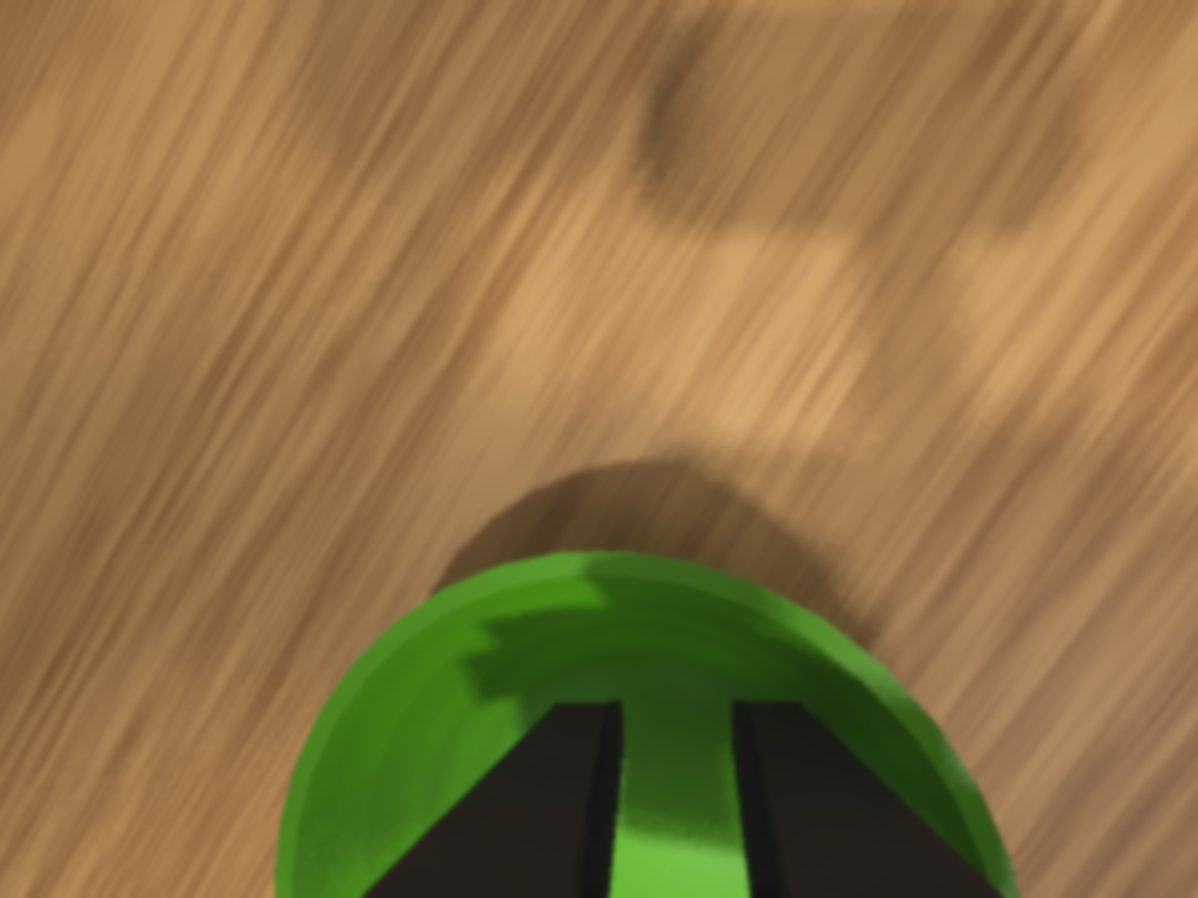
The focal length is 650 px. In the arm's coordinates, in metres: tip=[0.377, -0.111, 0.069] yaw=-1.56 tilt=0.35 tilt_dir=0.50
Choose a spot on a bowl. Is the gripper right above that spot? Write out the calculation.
Bowl: pixel (602, 647)
Going straight down, the gripper lands at: (685, 702)
Error right in the picture ≈ -0.013 m
Error up in the picture ≈ 0.010 m
Picture right, in the arm's axes = (cos(yaw), sin(yaw)) = (cos(-1.56), sin(-1.56)) = (0.011, -1.000)
Picture up, in the arm's axes = (-sin(yaw), cos(yaw)) = (1.000, 0.011)
Move = error right × picture right + error up × picture up = -0.013 × (0.011, -1.000) + 0.010 × (1.000, 0.011) = (0.010, 0.013) m
New position = tip + move = (0.377, -0.111) + (0.010, 0.013) = (0.387, -0.098) m
Distance to move = √(0.010² + 0.013²) = 0.016 m
Lined up (within 0.02 m)? 0.016 < 0.02, so yes
